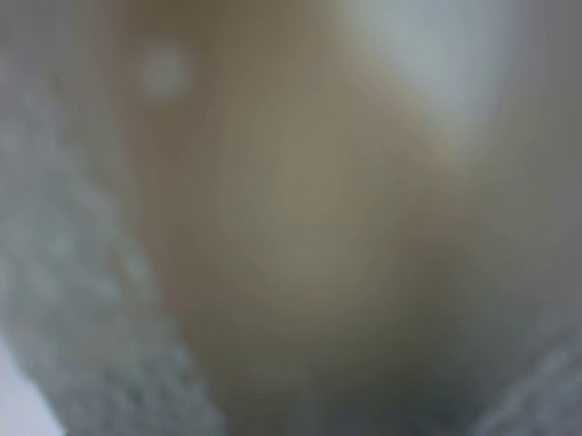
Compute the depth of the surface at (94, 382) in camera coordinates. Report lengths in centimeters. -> Approximately 7.4 cm.
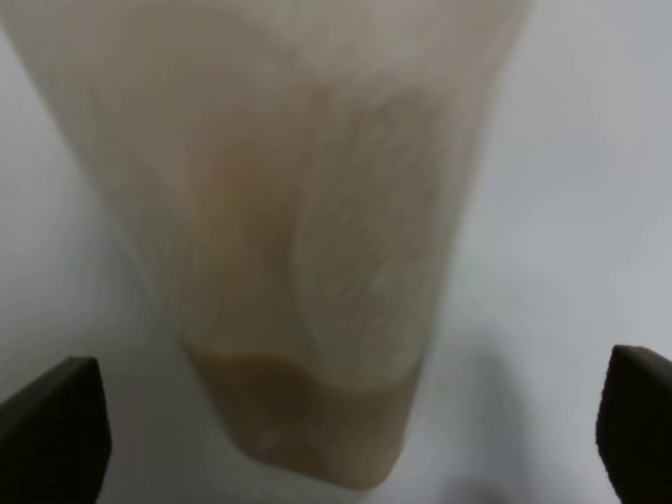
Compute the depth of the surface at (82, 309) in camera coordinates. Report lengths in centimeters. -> Approximately 17.5 cm.
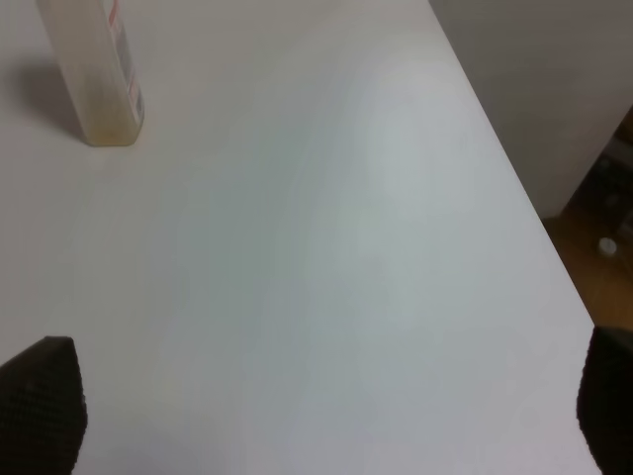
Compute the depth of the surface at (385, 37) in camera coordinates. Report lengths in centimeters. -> Approximately 60.1 cm.
